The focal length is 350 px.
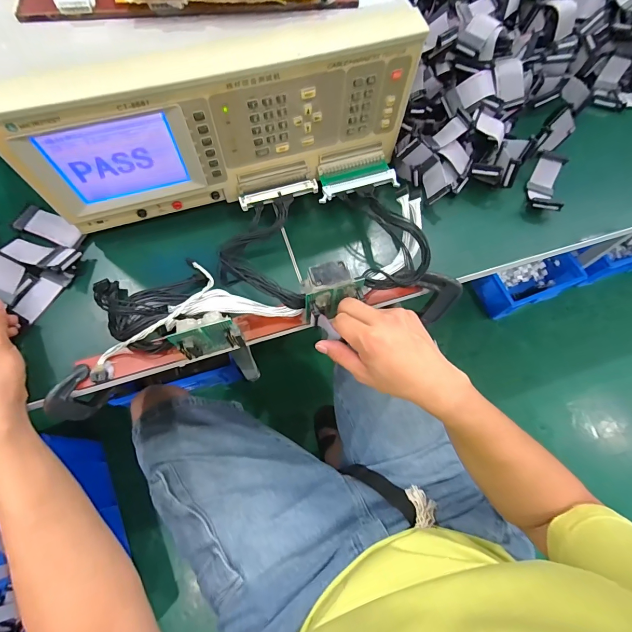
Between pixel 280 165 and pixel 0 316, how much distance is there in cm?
35.2

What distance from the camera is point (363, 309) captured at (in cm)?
34.8

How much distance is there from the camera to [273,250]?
46.4 centimetres

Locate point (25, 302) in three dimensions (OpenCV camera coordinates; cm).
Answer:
(-34.7, -1.6, 41.8)

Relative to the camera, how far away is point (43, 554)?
32.8 centimetres

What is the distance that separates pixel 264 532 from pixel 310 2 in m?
0.602

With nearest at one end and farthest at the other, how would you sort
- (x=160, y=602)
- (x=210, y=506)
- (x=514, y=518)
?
1. (x=514, y=518)
2. (x=210, y=506)
3. (x=160, y=602)

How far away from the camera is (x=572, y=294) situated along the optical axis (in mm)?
1324

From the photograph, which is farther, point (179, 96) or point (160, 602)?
point (160, 602)

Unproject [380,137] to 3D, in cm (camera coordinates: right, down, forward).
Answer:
(8.5, -23.4, 46.0)

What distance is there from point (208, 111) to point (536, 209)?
449mm

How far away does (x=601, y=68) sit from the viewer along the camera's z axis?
1.955ft

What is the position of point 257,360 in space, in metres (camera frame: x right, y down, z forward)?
(-0.191, 0.146, 1.137)

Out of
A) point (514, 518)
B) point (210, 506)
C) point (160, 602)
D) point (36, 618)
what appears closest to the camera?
point (36, 618)

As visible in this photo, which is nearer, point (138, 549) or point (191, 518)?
point (191, 518)

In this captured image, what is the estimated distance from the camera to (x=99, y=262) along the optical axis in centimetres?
44.5

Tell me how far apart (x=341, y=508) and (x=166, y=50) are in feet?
1.811

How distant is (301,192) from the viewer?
44.8cm

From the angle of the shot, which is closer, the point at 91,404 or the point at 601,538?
the point at 601,538

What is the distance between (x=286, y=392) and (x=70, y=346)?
761mm

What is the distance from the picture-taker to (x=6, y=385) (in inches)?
13.35

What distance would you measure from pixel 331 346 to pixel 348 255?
0.149m

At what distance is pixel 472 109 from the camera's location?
0.479 metres
